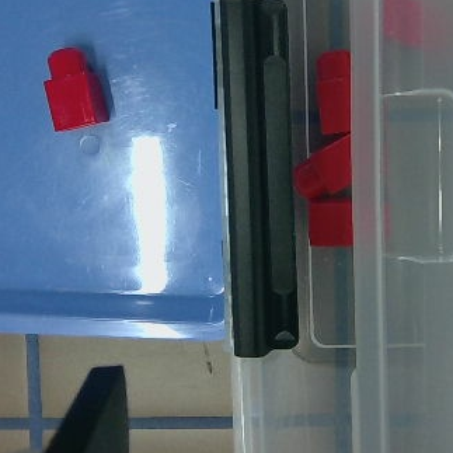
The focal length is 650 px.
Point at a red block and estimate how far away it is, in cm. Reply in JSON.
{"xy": [75, 93], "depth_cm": 46.9}
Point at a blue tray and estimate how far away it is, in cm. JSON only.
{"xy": [37, 229], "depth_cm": 49.8}
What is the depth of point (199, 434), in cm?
50.9
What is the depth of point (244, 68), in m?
0.312
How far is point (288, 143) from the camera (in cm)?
32.1
